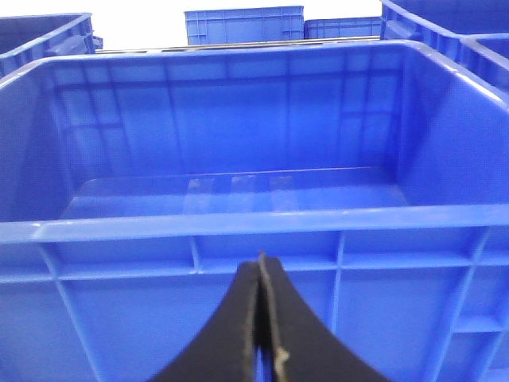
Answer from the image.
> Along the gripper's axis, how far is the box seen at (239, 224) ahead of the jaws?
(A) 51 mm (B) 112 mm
A
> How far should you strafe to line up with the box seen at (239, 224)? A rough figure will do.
8 mm to the left
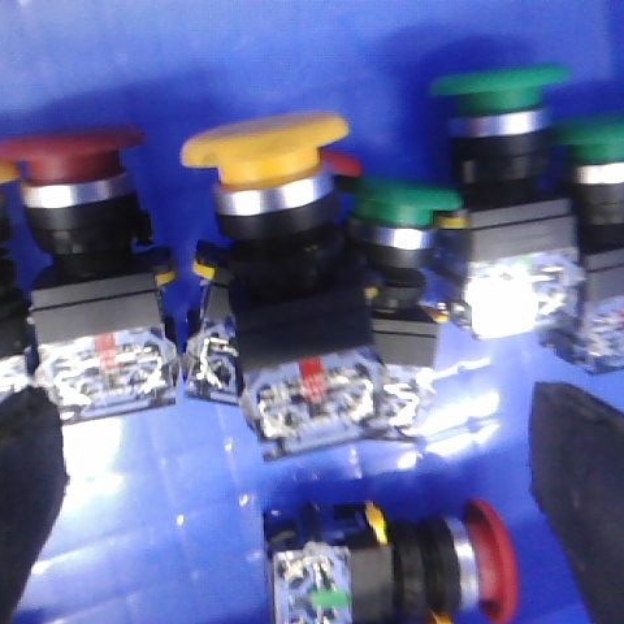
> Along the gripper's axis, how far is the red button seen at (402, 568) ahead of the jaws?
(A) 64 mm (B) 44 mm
A
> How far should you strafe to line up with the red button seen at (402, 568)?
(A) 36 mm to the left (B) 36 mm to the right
B
